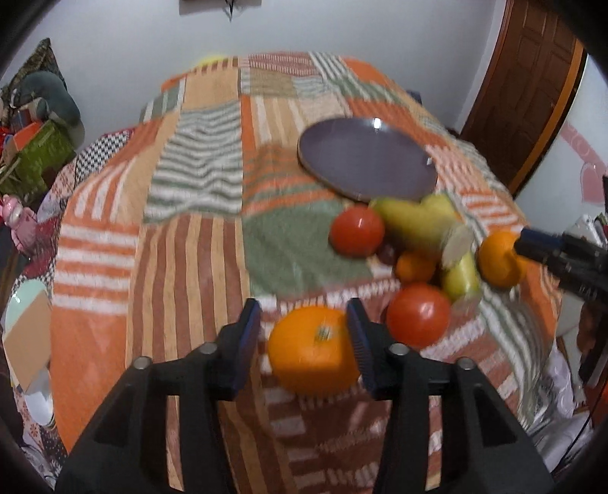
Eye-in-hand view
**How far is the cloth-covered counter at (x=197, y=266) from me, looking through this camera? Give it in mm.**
179 mm, roughly.

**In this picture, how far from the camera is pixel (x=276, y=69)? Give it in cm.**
Pixel (x=276, y=69) sits about 43.6 cm away.

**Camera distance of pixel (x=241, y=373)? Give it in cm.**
Approximately 7.5 cm.

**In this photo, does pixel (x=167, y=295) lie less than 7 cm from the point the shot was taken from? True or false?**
False.

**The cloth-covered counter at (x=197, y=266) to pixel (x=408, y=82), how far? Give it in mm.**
Around 1820 mm, point to point.

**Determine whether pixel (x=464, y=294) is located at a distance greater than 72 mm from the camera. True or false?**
True.

